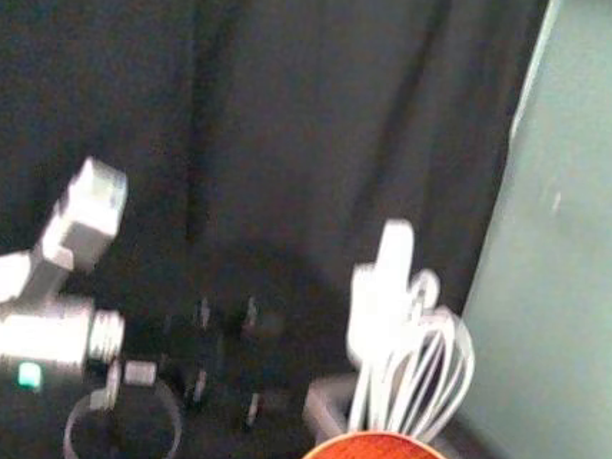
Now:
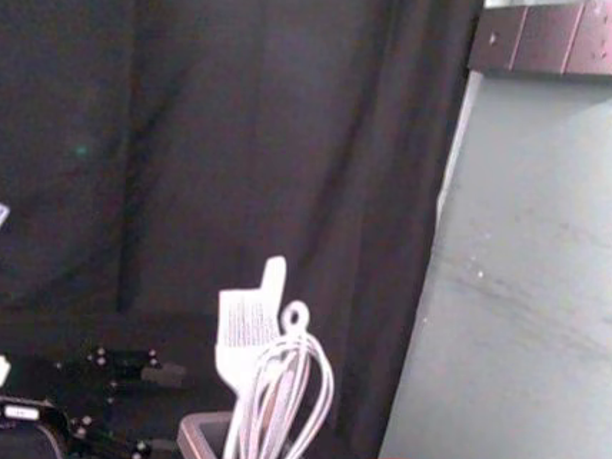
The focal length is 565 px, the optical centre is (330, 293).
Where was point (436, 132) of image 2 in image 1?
[516, 45]
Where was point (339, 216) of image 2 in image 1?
[407, 139]
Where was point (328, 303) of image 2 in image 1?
hidden
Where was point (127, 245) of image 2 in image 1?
[195, 175]
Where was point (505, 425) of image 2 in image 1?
[574, 354]
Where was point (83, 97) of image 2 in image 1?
[147, 22]
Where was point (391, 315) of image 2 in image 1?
[458, 241]
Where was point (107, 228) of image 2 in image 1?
[175, 159]
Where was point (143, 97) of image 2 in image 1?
[207, 18]
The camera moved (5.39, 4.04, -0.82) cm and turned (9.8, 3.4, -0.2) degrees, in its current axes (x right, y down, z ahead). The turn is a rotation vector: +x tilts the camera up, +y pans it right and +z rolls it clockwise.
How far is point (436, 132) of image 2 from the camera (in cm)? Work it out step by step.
Same point in image 1: (516, 45)
Lens distortion: small
With the camera's turn undone = (516, 45) rotated by (-9.8, -3.4, 0.2) degrees = (471, 157)
Disparity in x = 471 - 436 = 35 px
Pixels from centre = 471 - 330 = 141 px
Depth = (focal length · move right - pixels from centre · move ahead) / disparity = (565 · 5.39 - 141 · (-0.82)) / 35 = (3045.35 - (-115.62)) / 35 = 3160.97 / 35 = 90.3 cm
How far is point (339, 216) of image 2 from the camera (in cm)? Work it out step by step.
Same point in image 1: (407, 139)
Lens distortion: small
With the camera's turn undone = (407, 139) rotated by (-9.8, -3.4, 0.2) degrees = (372, 240)
Disparity in x = 372 - 339 = 33 px
Pixels from centre = 372 - 330 = 42 px
Depth = (focal length · move right - pixels from centre · move ahead) / disparity = (565 · 5.39 - 42 · (-0.82)) / 33 = (3045.35 - (-34.44)) / 33 = 3079.79 / 33 = 93.3 cm
